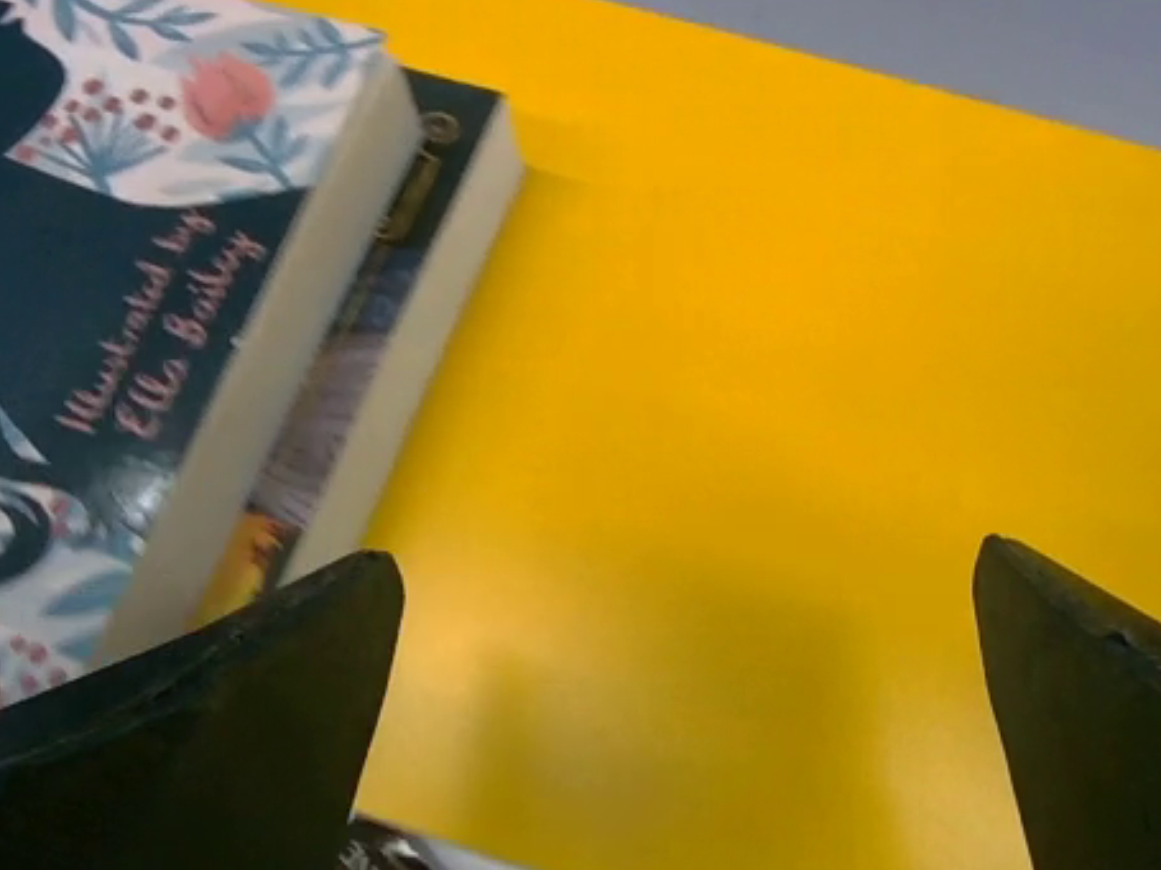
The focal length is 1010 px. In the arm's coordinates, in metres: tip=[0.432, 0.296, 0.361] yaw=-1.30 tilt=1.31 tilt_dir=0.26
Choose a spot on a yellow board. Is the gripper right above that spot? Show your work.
Yellow board: pixel (812, 322)
Spot straight below the gripper: (685, 655)
Error right in the image ≈ 0.029 m
Error up in the image ≈ 0.073 m
Image right, in the arm's axes = (cos(yaw), sin(yaw)) = (cos(-1.30), sin(-1.30)) = (0.267, -0.964)
Image up, in the arm's axes = (-sin(yaw), cos(yaw)) = (0.964, 0.267)
Move = error right × image right + error up × image up = 0.029 × (0.267, -0.964) + 0.073 × (0.964, 0.267) = (0.078, -0.008) m
Target = tip + move = (0.432, 0.296) + (0.078, -0.008) = (0.510, 0.288) m
Distance to move = √(0.078² + (-0.008)²) = 0.078 m
Lined up (within 0.02 m)? 0.078 ≥ 0.02, so no
